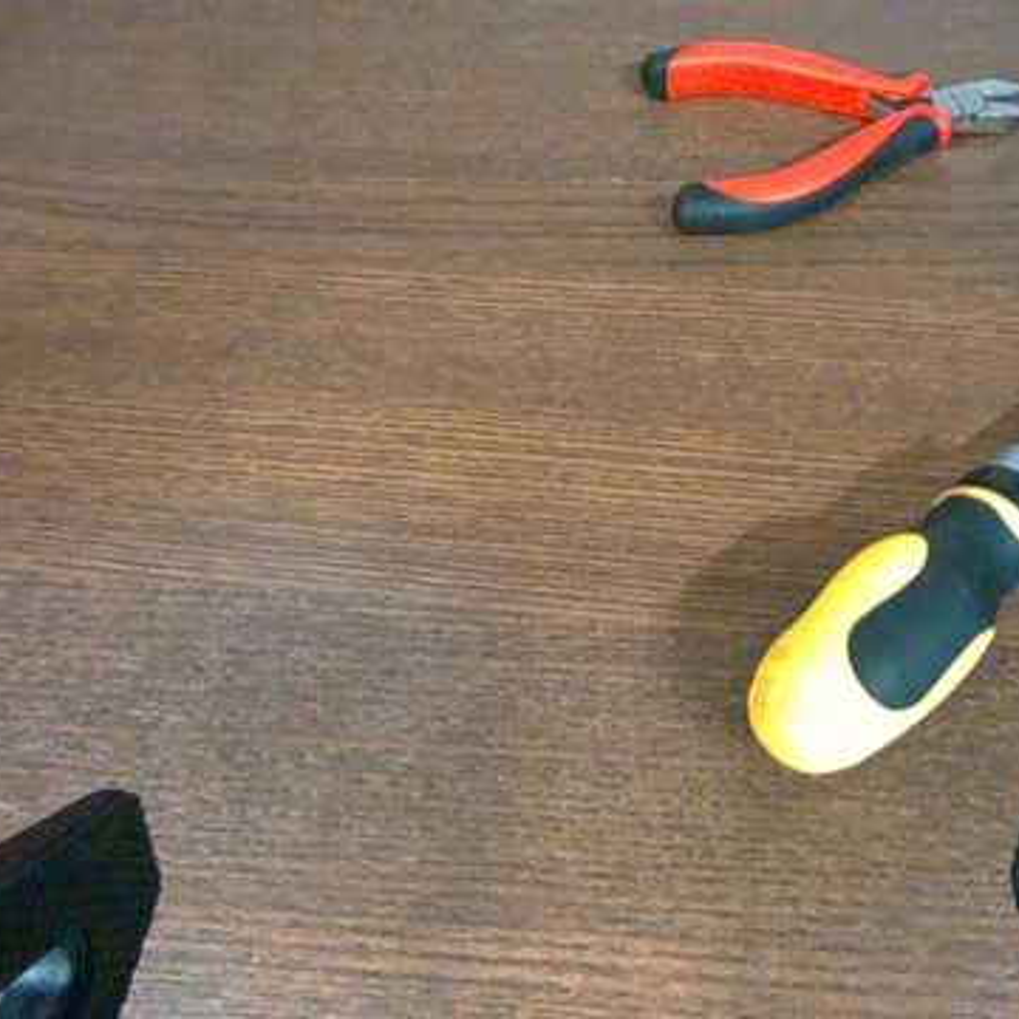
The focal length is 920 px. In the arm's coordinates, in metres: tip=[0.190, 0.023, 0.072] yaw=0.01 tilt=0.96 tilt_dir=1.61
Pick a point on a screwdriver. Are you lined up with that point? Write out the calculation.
Screwdriver: at (924, 590)
Going straight down, the gripper lands at: (601, 917)
Error right in the picture ≈ 0.060 m
Error up in the picture ≈ 0.052 m
Picture right, in the arm's axes = (cos(yaw), sin(yaw)) = (cos(0.01), sin(0.01)) = (1.000, 0.010)
Picture up, in the arm's axes = (-sin(yaw), cos(yaw)) = (-0.010, 1.000)
Move = error right × picture right + error up × picture up = 0.060 × (1.000, 0.010) + 0.052 × (-0.010, 1.000) = (0.059, 0.053) m
Target = tip + move = (0.190, 0.023) + (0.059, 0.053) = (0.249, 0.076) m
Distance to move = √(0.059² + 0.053²) = 0.079 m
Lined up (within 0.02 m)? 0.079 ≥ 0.02, so no
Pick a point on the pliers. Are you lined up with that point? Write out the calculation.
Pliers: at (830, 179)
Going straight down, the gripper lands at: (601, 917)
Error right in the picture ≈ 0.061 m
Error up in the picture ≈ 0.178 m
Picture right, in the arm's axes = (cos(yaw), sin(yaw)) = (cos(0.01), sin(0.01)) = (1.000, 0.010)
Picture up, in the arm's axes = (-sin(yaw), cos(yaw)) = (-0.010, 1.000)
Move = error right × picture right + error up × picture up = 0.061 × (1.000, 0.010) + 0.178 × (-0.010, 1.000) = (0.059, 0.179) m
Target = tip + move = (0.190, 0.023) + (0.059, 0.179) = (0.249, 0.202) m
Distance to move = √(0.059² + 0.179²) = 0.188 m
Lined up (within 0.02 m)? 0.188 ≥ 0.02, so no
